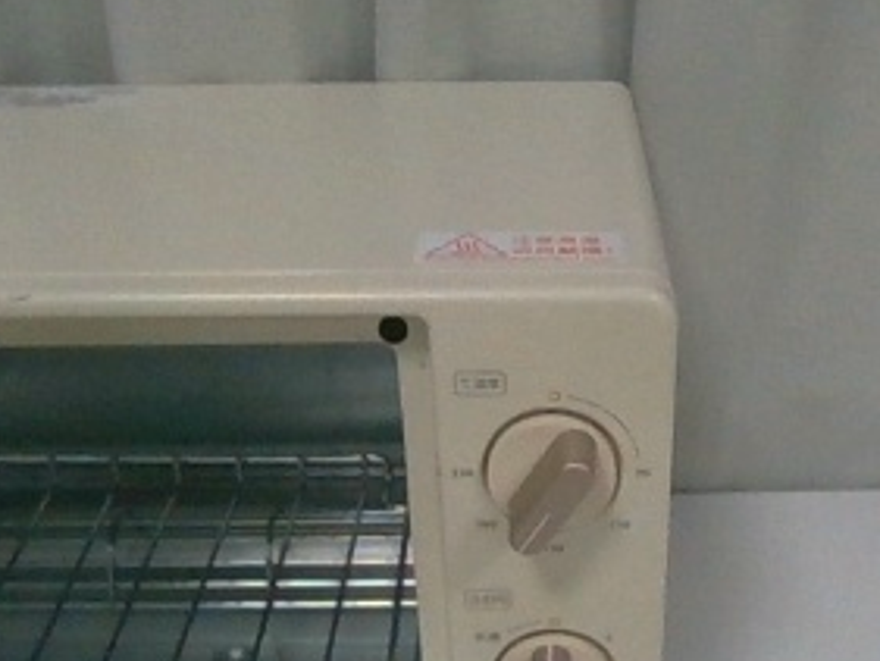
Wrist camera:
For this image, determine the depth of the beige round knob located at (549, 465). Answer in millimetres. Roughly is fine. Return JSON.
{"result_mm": 327}

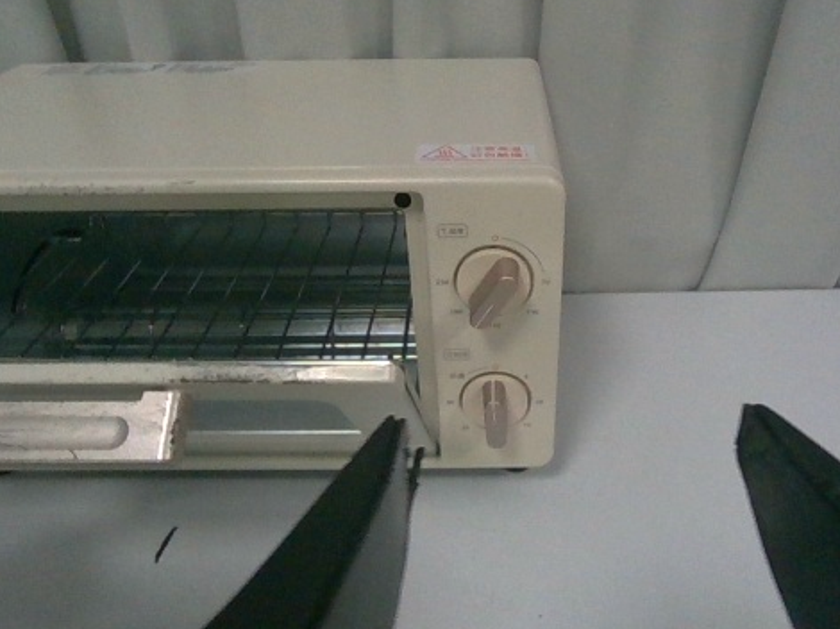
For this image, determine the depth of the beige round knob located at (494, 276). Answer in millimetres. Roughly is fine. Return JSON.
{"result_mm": 324}

